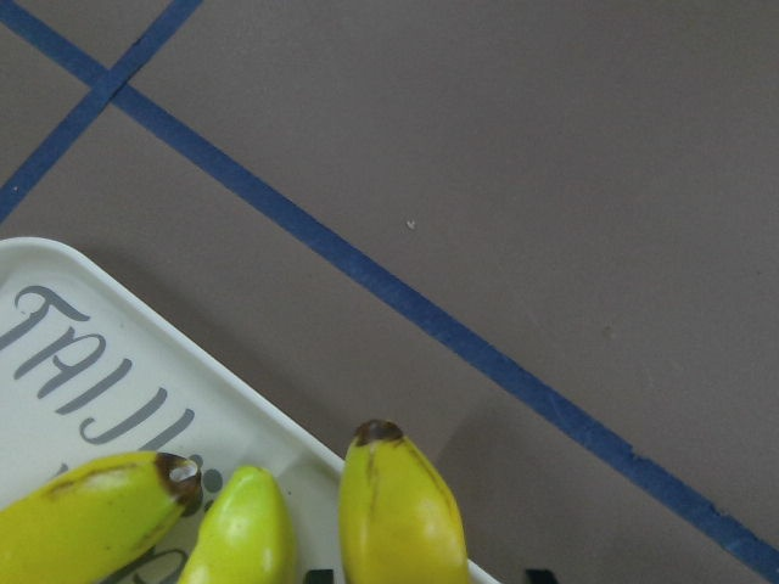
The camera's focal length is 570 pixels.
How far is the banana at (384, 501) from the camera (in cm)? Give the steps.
True size: about 3.0 cm
Opposite edges: (338, 501), (455, 501)
Size in pixels = 455 - 338 = 117 px
Distance = focal length * true size / size in pixels = 570 * 3.0 / 117 = 14.6 cm
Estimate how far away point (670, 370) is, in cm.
19.3
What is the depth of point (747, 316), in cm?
19.6
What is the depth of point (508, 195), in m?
0.207
